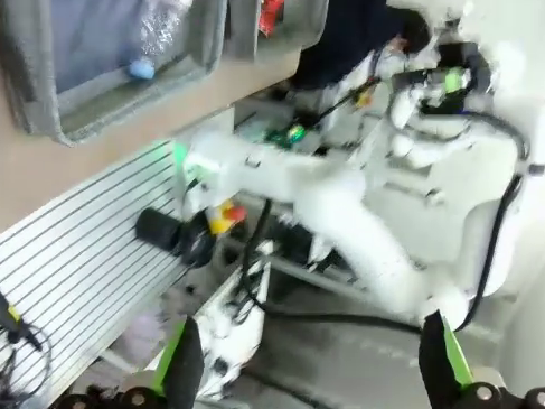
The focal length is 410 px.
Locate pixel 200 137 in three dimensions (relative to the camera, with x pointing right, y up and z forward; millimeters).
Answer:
(-165, 155, 916)

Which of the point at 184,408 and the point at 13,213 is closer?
the point at 184,408

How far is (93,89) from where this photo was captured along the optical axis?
44.0 centimetres

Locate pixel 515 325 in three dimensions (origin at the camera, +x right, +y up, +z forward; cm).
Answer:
(242.3, -119.2, 342.0)

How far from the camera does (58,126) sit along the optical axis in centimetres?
33.0

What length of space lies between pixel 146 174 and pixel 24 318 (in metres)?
0.380

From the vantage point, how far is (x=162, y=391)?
0.101 meters

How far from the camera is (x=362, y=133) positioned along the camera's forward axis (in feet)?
8.082

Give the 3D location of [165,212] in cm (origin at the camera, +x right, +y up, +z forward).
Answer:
(-25.1, -1.7, 92.7)

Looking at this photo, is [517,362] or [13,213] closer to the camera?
[13,213]

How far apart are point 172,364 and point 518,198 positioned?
2.368 ft

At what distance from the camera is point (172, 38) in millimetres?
524

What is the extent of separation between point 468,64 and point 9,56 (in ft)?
1.942

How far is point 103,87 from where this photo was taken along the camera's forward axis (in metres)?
0.455

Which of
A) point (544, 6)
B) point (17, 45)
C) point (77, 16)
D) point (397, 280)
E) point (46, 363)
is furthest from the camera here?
point (544, 6)

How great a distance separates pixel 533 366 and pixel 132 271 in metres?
3.264

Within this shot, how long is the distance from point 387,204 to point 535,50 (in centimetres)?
200.4

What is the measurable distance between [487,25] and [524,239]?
6.535 feet

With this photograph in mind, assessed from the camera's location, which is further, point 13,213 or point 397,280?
point 397,280

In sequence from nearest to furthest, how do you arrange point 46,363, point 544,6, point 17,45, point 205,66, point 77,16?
point 17,45
point 77,16
point 205,66
point 46,363
point 544,6

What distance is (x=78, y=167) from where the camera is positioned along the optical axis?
1.541ft

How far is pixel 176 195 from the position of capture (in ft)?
3.098

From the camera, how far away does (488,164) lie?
317.0cm
